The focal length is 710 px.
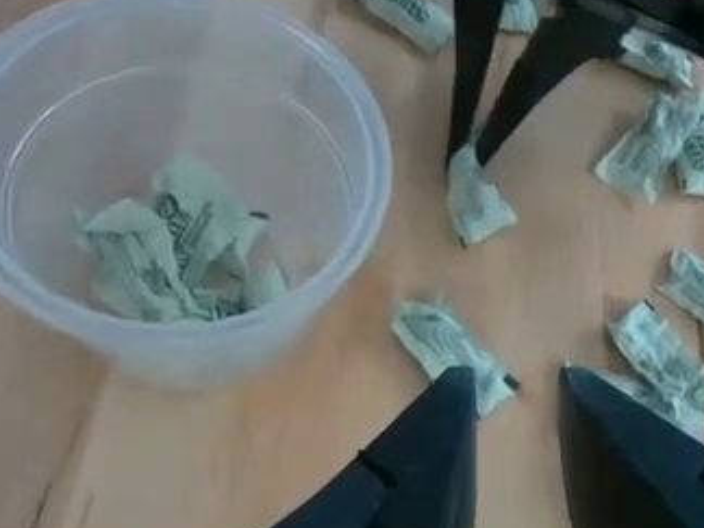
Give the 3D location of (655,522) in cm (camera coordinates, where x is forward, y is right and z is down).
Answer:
(6.4, 2.9, 2.5)

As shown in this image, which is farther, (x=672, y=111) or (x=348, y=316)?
(x=672, y=111)

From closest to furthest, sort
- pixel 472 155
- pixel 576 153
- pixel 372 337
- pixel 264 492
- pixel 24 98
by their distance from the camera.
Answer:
pixel 24 98 < pixel 264 492 < pixel 372 337 < pixel 472 155 < pixel 576 153

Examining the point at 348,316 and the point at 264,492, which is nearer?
the point at 264,492

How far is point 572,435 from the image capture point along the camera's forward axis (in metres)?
0.091

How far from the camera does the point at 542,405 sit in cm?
25.6

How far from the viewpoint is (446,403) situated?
0.296ft

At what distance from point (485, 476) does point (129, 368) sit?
12.4cm

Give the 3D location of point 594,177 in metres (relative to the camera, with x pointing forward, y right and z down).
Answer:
(0.307, 0.109, -0.039)

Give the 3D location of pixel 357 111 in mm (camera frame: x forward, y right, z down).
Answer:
(198, 2, -42)

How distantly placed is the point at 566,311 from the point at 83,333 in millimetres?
181

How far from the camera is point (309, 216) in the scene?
24.4 cm

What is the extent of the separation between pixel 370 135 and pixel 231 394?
10.3 cm

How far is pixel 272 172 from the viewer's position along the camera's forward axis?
0.249 metres

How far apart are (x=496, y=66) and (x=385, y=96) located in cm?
5.9

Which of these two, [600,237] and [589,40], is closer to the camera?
[589,40]

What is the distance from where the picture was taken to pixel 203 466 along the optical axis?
23.4 cm

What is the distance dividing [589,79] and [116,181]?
0.716 ft

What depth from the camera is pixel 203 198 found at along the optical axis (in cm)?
24.7

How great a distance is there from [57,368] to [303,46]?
0.129 metres

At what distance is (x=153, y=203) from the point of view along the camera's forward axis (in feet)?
0.792

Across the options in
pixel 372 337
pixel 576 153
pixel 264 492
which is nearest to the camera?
pixel 264 492

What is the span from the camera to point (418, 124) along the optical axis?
1.001 ft
